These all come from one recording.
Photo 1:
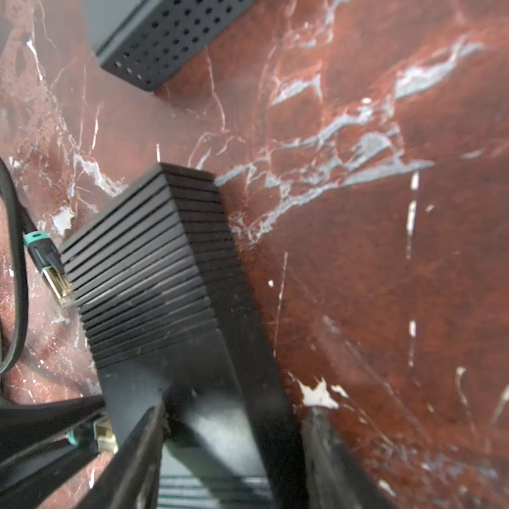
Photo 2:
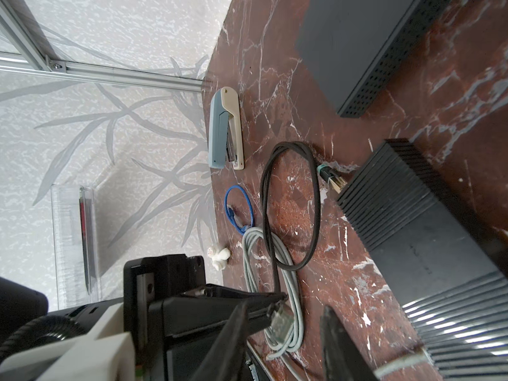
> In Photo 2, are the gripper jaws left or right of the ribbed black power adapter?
Left.
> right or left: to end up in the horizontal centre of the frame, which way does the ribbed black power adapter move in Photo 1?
Right.
